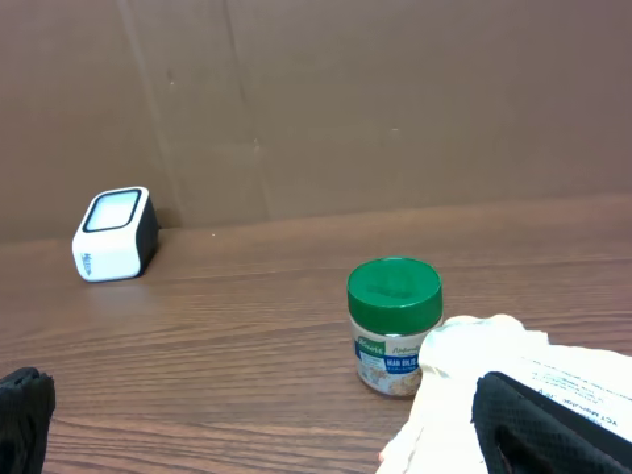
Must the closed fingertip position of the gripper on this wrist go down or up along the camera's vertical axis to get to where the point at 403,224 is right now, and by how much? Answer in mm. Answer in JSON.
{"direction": "up", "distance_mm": 51}

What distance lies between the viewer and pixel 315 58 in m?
0.551

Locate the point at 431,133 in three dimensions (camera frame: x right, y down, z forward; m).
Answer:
(0.150, -0.136, 0.580)

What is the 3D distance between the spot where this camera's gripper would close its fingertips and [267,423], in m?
0.245

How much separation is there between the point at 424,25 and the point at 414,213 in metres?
0.236

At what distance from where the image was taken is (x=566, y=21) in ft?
1.668

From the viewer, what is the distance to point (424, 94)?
0.559 meters

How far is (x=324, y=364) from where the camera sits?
364 mm

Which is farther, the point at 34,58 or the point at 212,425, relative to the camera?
the point at 34,58

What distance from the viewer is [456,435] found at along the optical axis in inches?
9.28

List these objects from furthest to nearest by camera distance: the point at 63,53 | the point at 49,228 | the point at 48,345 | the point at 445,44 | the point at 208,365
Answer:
the point at 49,228, the point at 63,53, the point at 445,44, the point at 48,345, the point at 208,365

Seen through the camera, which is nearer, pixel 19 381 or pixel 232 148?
pixel 19 381

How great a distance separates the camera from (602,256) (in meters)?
0.460

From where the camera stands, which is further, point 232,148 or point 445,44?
point 232,148

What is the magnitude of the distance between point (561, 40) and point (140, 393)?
0.587 metres

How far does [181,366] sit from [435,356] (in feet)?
0.743

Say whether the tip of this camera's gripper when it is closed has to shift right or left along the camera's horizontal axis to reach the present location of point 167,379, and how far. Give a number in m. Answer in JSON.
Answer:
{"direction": "left", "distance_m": 0.121}

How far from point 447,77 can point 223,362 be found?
0.430 m

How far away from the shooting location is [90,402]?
1.148 ft

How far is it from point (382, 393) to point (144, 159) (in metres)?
0.508

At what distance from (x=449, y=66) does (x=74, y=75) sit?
0.524 m

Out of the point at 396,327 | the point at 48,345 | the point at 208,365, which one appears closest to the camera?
the point at 396,327

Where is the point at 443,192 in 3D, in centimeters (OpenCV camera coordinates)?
(17.5, -6.1, 61.5)

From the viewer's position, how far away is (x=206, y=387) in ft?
1.156

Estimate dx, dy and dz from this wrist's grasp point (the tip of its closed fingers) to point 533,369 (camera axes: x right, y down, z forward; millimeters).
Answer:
(130, 39, 156)

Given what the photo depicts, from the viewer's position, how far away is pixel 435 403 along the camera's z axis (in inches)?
10.11

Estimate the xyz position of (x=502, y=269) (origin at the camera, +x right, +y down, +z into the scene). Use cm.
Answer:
(19.0, 3.3, 46.0)
